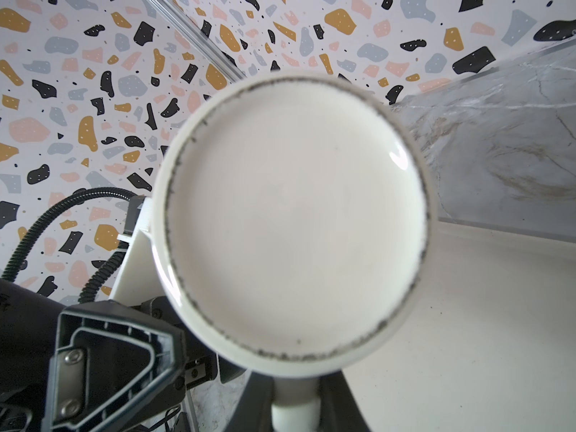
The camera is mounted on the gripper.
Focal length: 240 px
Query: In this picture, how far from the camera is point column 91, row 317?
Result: About 12.3 centimetres.
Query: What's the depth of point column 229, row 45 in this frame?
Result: 65.4 centimetres, roughly.
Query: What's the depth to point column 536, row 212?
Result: It's about 23.1 centimetres away.
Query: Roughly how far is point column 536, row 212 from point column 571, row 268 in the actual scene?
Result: Around 5.9 centimetres.
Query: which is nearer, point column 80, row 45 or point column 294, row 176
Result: The closer one is point column 294, row 176.
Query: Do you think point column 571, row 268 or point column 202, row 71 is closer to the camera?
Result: Point column 571, row 268 is the nearer one.
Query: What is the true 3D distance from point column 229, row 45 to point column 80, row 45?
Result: That's roughly 34.0 centimetres.
